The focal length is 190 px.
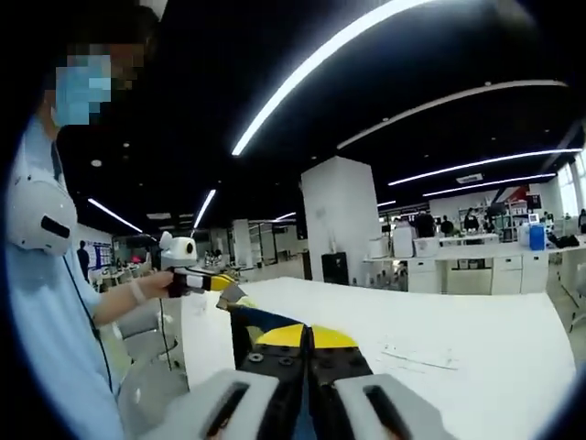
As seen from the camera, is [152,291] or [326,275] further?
[326,275]

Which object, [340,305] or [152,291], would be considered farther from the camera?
[340,305]

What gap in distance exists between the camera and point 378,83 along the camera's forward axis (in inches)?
62.17

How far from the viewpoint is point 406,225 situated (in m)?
2.32

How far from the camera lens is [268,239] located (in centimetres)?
520.7

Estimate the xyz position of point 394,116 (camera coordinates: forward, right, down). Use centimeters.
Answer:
(217.6, 130.1, -168.5)

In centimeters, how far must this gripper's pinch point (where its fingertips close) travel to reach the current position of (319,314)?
87.7

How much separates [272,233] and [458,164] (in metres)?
5.25

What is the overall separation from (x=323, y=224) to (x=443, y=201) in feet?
15.77

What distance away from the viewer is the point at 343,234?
304.8 centimetres

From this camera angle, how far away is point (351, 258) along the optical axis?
303.1 cm

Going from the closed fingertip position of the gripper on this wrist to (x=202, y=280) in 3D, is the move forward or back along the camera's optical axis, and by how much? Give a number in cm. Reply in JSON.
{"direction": "forward", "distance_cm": 20.5}

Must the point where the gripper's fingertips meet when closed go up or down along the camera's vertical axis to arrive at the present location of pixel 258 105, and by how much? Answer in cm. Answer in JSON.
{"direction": "up", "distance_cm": 158.8}

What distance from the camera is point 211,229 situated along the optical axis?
17.322 feet

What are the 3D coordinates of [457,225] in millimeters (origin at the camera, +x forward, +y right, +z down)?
(4472, 4636, -258)

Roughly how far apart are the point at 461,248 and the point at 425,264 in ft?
2.96

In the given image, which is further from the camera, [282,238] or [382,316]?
[282,238]

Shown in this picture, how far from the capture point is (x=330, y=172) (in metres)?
3.25

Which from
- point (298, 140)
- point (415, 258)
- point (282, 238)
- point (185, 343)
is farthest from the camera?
point (282, 238)

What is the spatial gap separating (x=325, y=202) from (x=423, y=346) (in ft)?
9.94

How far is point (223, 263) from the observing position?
5226 mm

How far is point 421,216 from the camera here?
3859mm

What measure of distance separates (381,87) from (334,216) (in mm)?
2134

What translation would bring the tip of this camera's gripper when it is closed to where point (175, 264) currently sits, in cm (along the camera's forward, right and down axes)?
(21.8, -28.5, 0.9)

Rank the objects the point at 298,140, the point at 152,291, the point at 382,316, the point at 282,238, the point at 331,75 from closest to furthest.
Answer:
the point at 152,291, the point at 382,316, the point at 331,75, the point at 298,140, the point at 282,238

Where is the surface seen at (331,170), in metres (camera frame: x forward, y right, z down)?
(3.205, 0.497, -1.119)

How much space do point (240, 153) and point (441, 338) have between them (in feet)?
10.17
